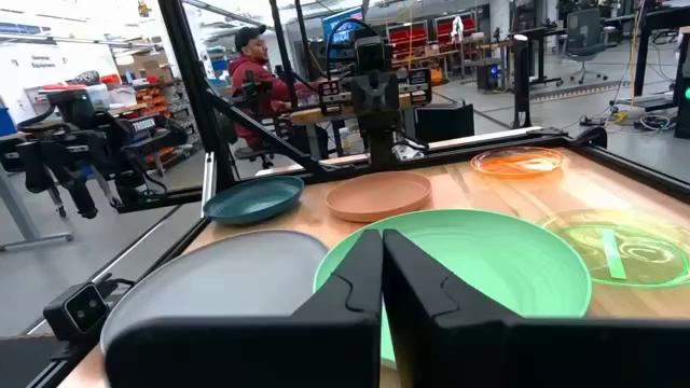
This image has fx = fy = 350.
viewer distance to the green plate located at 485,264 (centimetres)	38.8
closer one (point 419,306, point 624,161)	point 419,306
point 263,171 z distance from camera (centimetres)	93.2
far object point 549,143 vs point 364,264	point 549,143
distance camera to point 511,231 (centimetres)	41.4
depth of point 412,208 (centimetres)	55.7
